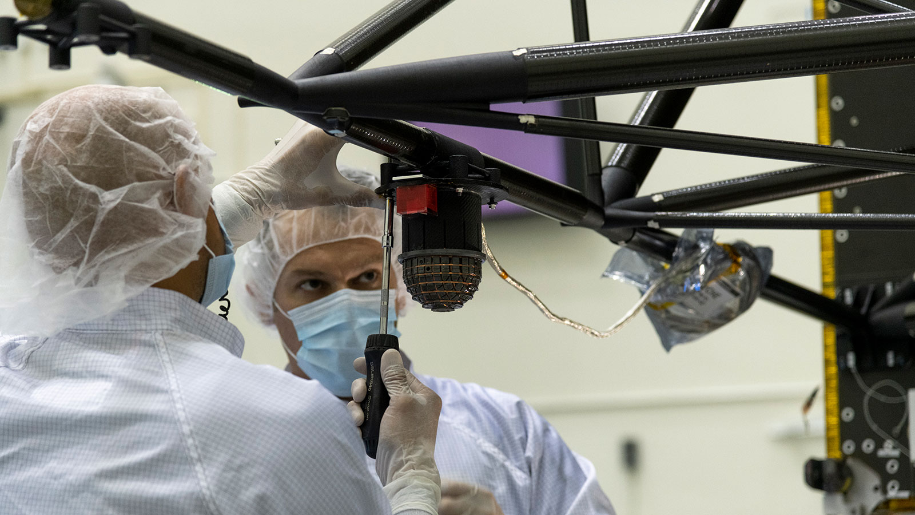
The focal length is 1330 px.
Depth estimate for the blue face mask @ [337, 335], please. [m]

1.781 m

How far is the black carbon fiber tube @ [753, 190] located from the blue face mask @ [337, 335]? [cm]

59.0 cm

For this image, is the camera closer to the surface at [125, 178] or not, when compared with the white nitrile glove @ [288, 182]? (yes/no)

yes

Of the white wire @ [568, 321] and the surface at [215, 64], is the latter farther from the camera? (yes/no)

no

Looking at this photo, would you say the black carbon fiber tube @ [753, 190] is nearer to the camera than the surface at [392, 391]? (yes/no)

no

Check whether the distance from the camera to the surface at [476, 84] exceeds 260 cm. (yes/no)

no

